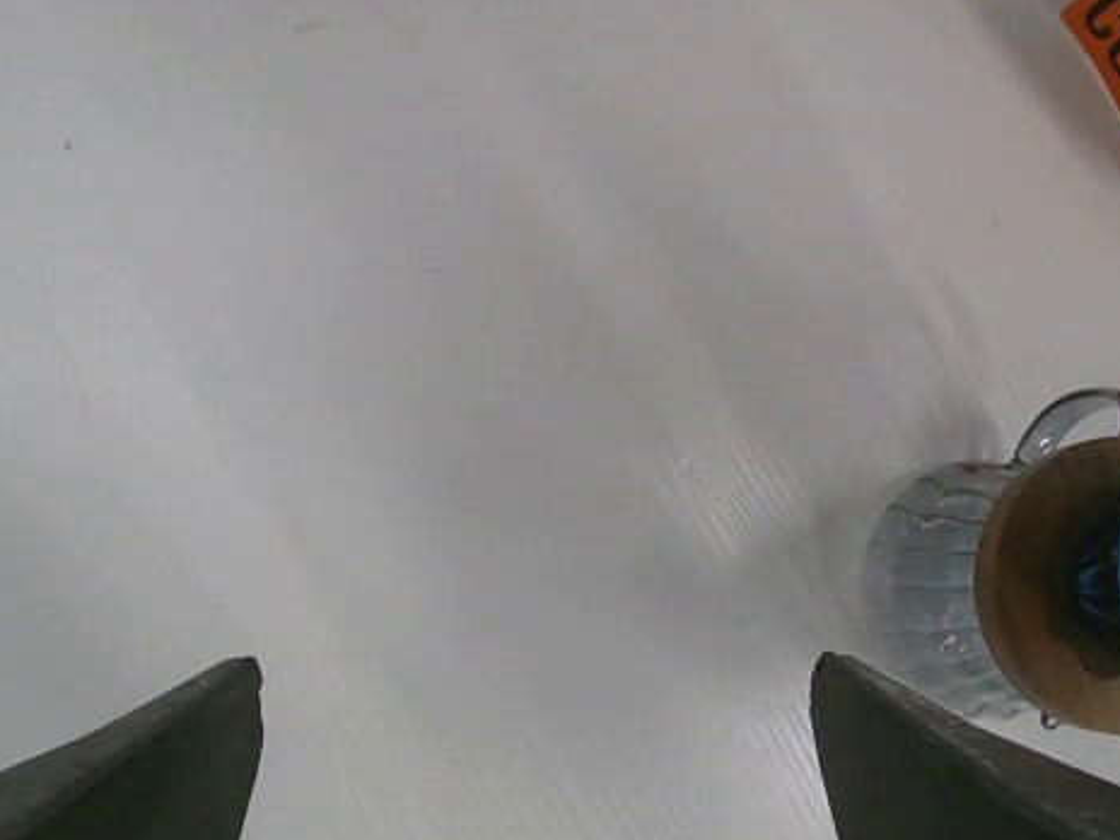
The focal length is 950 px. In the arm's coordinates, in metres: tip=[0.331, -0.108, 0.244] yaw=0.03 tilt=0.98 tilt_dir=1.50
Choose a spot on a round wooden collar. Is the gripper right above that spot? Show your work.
Round wooden collar: at (1087, 686)
Going straight down, the gripper lands at: (460, 662)
Offset right in the image ≈ 0.193 m
Offset up in the image ≈ -0.009 m
Image right, in the arm's axes = (cos(yaw), sin(yaw)) = (cos(0.03), sin(0.03)) = (1.000, 0.030)
Image up, in the arm's axes = (-sin(yaw), cos(yaw)) = (-0.030, 1.000)
Move = offset right × image right + offset up × image up = 0.193 × (1.000, 0.030) + (-0.009) × (-0.030, 1.000) = (0.193, -0.003) m
Target = tip + move = (0.331, -0.108) + (0.193, -0.003) = (0.524, -0.111) m
Distance to move = √(0.193² + (-0.003)²) = 0.193 m
Lined up (within 0.02 m)? 0.193 ≥ 0.02, so no
